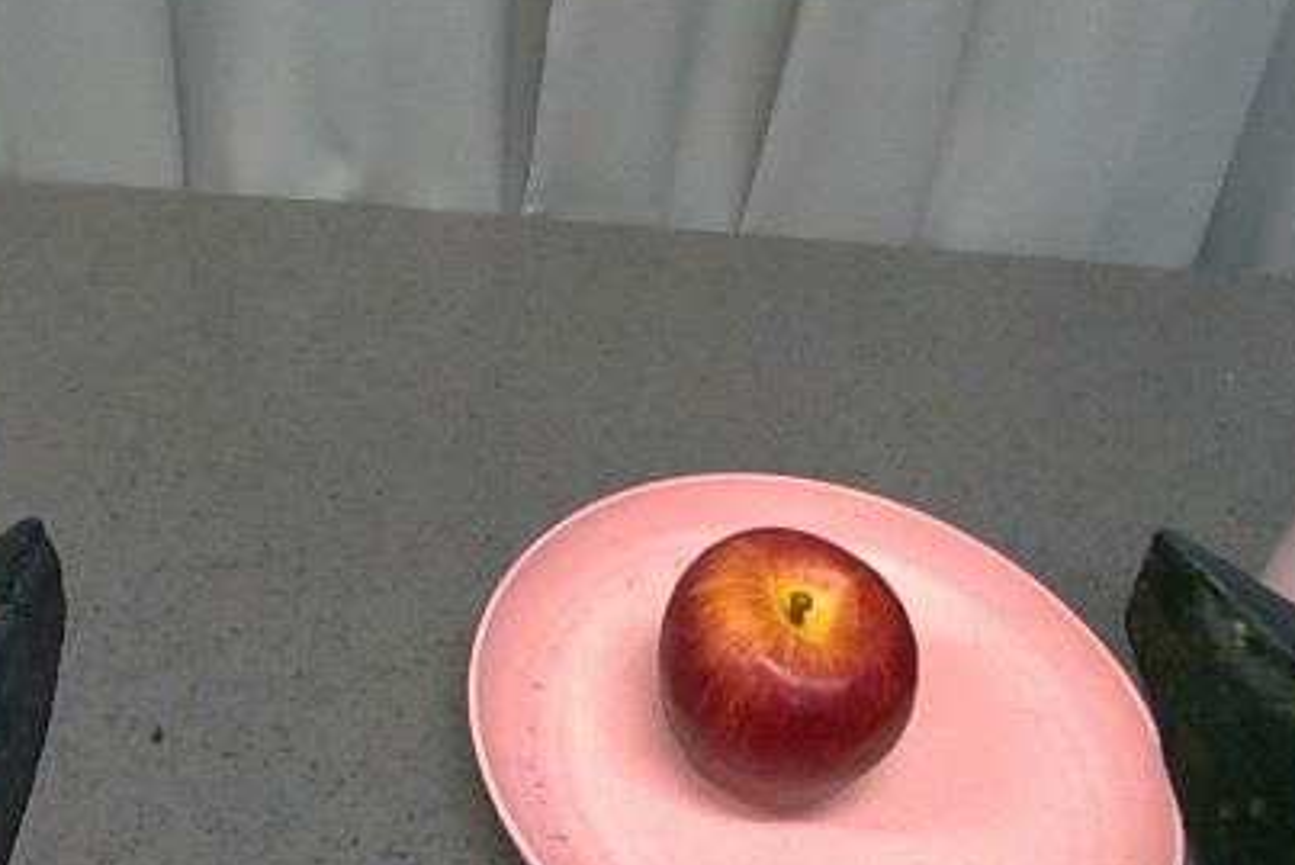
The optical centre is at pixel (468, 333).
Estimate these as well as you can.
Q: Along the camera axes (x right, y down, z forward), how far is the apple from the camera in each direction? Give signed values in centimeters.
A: (9.5, 9.5, 38.1)
